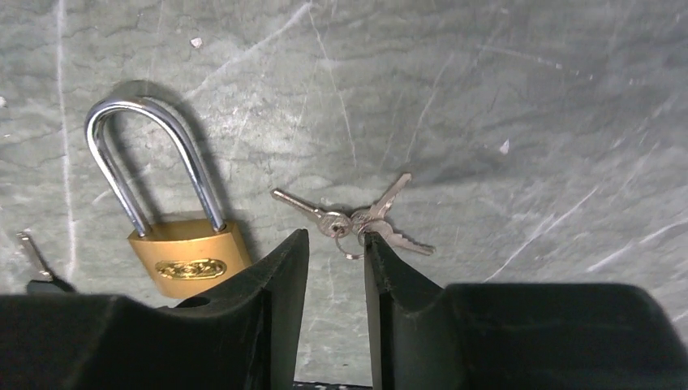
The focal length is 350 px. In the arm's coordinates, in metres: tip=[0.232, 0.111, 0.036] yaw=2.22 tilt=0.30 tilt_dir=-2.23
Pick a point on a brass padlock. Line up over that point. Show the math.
Brass padlock: pixel (187, 256)
Where the gripper would land: (343, 197)
Gap right in the picture ≈ -0.080 m
Gap up in the picture ≈ -0.029 m
Picture right, in the arm's axes = (cos(yaw), sin(yaw)) = (cos(2.22), sin(2.22)) = (-0.605, 0.797)
Picture up, in the arm's axes = (-sin(yaw), cos(yaw)) = (-0.797, -0.605)
Move = gap right · picture right + gap up · picture up = -0.080 · (-0.605, 0.797) + (-0.029) · (-0.797, -0.605) = (0.072, -0.046) m
Goal = tip + move = (0.232, 0.111) + (0.072, -0.046) = (0.304, 0.065) m
Length of the move = √(0.072² + (-0.046)²) = 0.085 m
Lined up before moving (within 0.02 m)? 0.085 ≥ 0.02, so no
